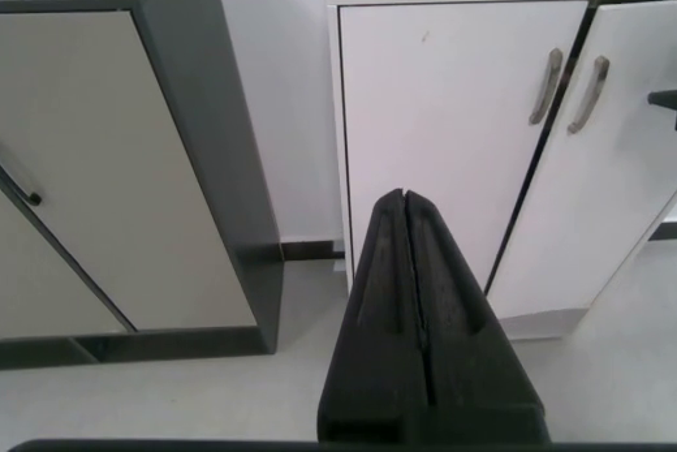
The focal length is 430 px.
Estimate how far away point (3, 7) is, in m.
0.402
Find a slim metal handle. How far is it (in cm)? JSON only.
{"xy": [600, 63], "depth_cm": 48.4}
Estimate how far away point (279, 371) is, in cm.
101.0
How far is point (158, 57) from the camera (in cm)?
45.3
